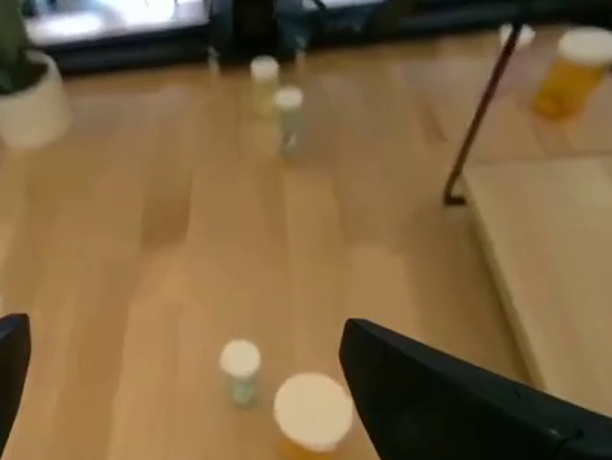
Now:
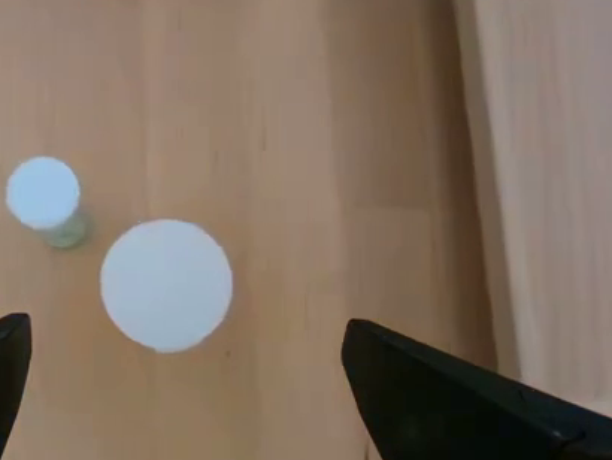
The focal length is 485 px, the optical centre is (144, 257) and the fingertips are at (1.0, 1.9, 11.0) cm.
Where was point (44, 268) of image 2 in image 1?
[229, 417]
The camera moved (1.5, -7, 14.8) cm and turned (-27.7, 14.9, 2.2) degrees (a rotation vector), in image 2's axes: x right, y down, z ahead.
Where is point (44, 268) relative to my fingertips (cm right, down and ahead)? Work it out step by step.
Match in image 1: (229, 417)
Lens distortion: small
Corrected for the turn = (229, 417) rotated by (27.7, -14.9, -2.2) degrees = (100, 174)
Parallax in y = 174 - 268 = -94 px
Pixels from centre = 174 - 257 = -83 px
Depth = (focal length * move down - pixels from centre * move ahead) / parallax = (485 * (-7) - (-83) * 14.8) / (-94) = (-3395 - (-1228.4)) / (-94) = -2166.6 / (-94) = 23.0 cm
Right of the camera = (x - centre x) * depth / focal length = (44 - 144) * 23.0 / 485 = -4.7 cm
Down from the camera = (y - centre y) * depth / focal length = (268 - 257) * 23.0 / 485 = 0.5 cm
Offset = (right, down, depth) - fingertips = (-4.7, 0.5, 23.0) - (1.0, 1.9, 11.0) = (-5.7, -1.4, 12.0) cm
Between the fingers? no
